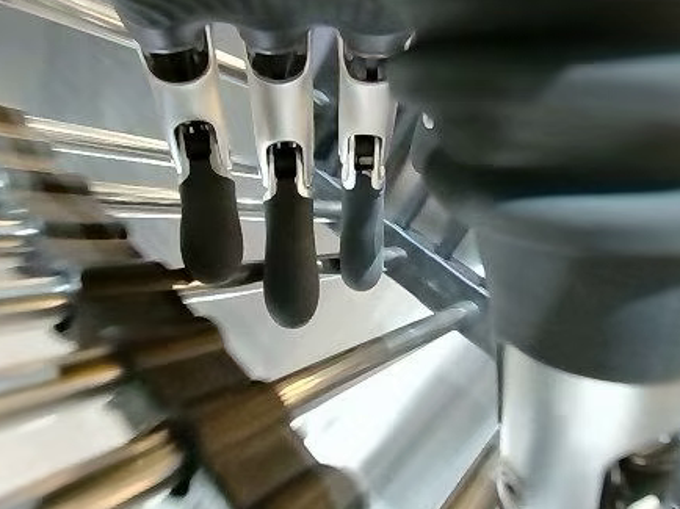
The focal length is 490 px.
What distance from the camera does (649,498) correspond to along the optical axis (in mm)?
79

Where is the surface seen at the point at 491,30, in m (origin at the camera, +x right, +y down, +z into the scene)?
(0.016, -0.024, 0.054)

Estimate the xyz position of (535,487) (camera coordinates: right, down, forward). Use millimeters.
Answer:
(32, 39, 83)

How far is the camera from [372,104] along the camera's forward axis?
5.37 inches

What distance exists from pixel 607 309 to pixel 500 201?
1.9 centimetres

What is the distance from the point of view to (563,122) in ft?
0.176

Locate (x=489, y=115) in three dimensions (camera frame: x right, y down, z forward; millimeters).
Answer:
(17, -16, 57)

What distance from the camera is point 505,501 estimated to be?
91mm

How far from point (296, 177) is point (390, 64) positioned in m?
0.085

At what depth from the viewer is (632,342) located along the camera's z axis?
0.063 meters

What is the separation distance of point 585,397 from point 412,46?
5.2cm

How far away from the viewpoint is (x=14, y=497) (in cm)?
11.0

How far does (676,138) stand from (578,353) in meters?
0.029

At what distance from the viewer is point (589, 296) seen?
0.062 meters

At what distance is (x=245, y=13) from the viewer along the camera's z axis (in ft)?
0.251

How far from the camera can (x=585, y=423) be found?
0.072m

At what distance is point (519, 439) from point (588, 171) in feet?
0.150
